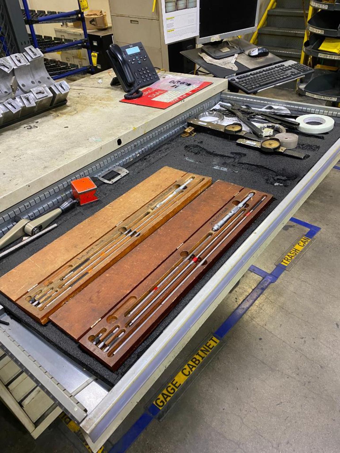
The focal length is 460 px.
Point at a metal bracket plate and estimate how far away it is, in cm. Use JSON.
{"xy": [116, 178], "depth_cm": 152.7}
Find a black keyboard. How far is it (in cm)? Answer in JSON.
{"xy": [269, 76], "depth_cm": 223.5}
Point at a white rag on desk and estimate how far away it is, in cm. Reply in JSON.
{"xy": [221, 62], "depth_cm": 230.9}
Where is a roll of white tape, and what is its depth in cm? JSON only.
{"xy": [315, 123], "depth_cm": 172.8}
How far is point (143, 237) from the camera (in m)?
1.268
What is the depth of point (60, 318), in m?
1.095
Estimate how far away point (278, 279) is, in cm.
211.2
